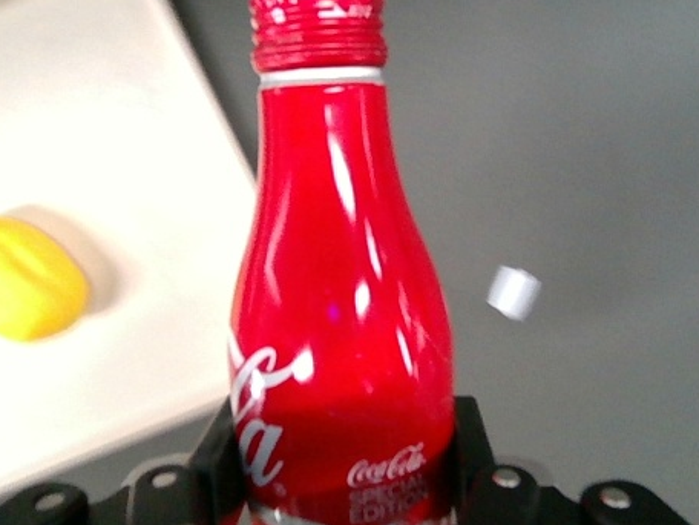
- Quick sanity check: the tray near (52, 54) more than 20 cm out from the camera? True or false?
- True.
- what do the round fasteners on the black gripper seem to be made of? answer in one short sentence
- they seem to be made of metal.
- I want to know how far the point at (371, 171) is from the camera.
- Approximately 11.6 cm.
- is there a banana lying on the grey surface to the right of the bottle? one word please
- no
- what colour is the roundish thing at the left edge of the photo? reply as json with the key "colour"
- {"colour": "yellow"}
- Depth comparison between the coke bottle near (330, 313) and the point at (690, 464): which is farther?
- The point at (690, 464).
